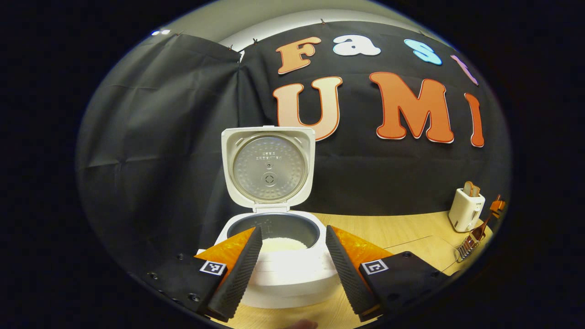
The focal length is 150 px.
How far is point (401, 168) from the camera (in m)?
0.442
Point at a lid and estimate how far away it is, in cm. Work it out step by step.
Pixel: (268, 151)
Edges: (223, 168), (313, 168)
Size in the image = 313 − 223 = 90 px
Physical size ≈ 24.1 cm
Distance = focal length × physical size ÷ size in the image = 150 × 24.1 ÷ 90 = 40.2 cm
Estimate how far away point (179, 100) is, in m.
0.494
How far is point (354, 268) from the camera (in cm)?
6.5
